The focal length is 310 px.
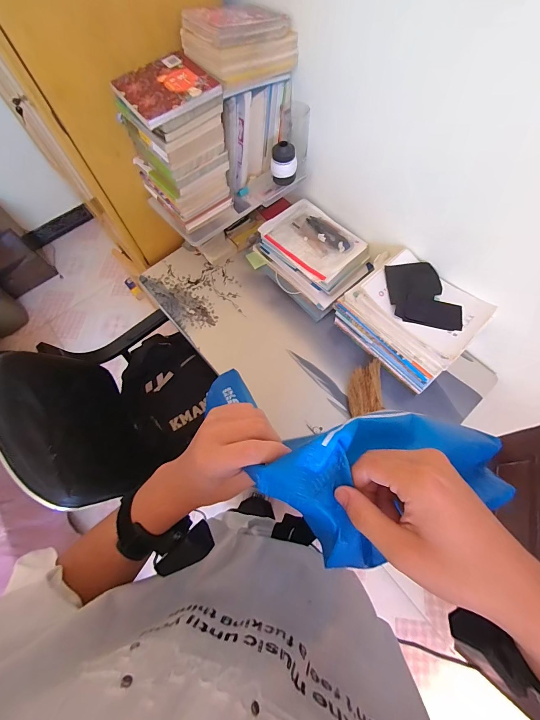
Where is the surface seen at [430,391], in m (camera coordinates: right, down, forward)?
(0.416, 0.077, 0.816)

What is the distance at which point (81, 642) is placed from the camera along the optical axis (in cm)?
26.0

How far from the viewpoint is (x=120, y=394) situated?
3.532ft

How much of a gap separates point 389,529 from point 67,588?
32.0cm

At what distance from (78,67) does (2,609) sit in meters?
0.883

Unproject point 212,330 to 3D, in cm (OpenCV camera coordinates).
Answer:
(-17.0, -9.6, 93.3)

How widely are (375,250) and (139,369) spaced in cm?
86.9

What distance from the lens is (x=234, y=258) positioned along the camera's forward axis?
1.006m

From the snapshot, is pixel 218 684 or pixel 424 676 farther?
pixel 424 676

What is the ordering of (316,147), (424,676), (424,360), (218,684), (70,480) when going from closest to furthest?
(218,684), (70,480), (424,360), (316,147), (424,676)

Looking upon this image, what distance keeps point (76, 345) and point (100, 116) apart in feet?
4.648

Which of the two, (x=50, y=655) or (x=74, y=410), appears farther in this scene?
(x=74, y=410)

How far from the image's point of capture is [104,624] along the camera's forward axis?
292 mm

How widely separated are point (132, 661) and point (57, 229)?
7.818ft

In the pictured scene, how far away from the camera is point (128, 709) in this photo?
207mm

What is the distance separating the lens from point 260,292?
0.963 metres

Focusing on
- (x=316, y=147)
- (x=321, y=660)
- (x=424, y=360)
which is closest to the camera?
(x=321, y=660)

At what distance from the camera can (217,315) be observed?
37.29 inches

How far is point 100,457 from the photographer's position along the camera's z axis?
0.758 m

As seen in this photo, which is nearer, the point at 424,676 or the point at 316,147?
the point at 316,147

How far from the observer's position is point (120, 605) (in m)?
0.318

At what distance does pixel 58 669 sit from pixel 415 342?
2.393ft

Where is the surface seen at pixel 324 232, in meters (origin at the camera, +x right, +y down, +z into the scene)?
(0.157, -0.375, 0.881)
